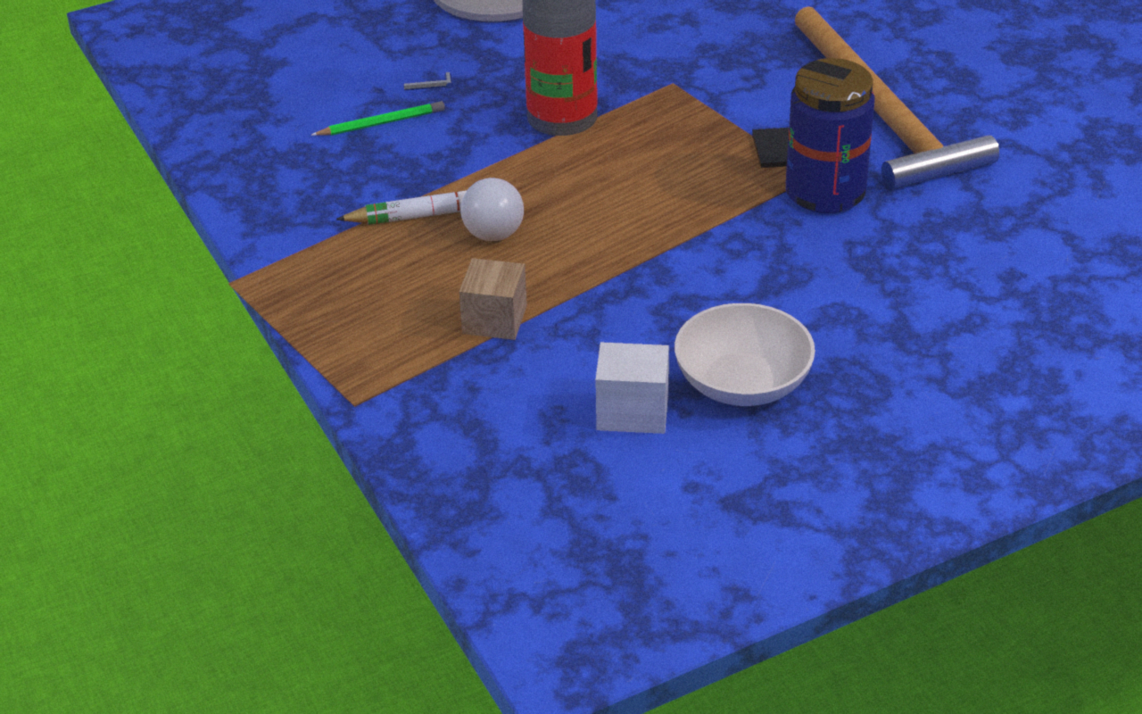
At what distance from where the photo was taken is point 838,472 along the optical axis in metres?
1.550

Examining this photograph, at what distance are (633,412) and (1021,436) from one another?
31.1 cm

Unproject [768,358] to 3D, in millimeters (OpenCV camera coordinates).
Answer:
(165, 1, 1649)

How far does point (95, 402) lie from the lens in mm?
2590

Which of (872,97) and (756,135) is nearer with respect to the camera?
(872,97)

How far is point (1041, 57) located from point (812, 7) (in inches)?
9.38

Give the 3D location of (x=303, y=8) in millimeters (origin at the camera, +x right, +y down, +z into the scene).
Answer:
(-285, -372, 2103)

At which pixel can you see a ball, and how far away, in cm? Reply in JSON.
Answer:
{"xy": [492, 209], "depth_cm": 174.4}

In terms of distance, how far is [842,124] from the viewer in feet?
5.689

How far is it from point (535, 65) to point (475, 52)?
0.588 ft

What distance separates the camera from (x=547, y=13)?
182.5 cm

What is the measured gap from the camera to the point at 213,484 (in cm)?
246.8

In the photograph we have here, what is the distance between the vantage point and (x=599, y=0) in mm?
2102

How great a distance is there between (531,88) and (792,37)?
31.4cm

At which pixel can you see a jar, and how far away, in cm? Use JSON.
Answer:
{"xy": [830, 135], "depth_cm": 174.1}

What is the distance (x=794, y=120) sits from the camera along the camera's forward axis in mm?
1759

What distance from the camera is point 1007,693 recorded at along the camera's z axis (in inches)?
86.18

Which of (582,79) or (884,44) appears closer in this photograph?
(582,79)

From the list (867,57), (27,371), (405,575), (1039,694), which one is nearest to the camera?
(867,57)
